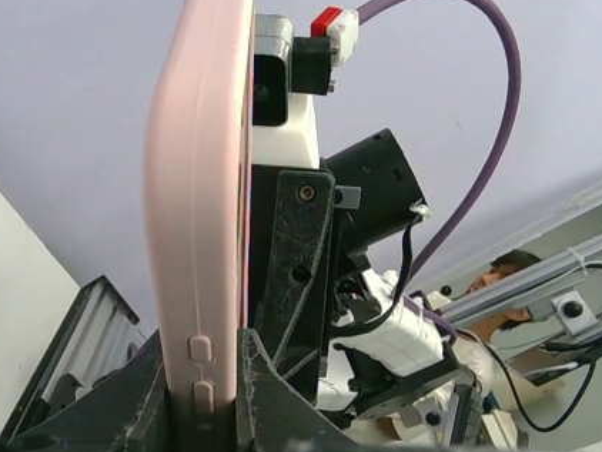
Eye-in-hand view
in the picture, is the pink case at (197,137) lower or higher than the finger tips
higher
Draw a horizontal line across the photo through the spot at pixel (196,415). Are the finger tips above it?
yes
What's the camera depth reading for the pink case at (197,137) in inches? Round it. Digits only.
3
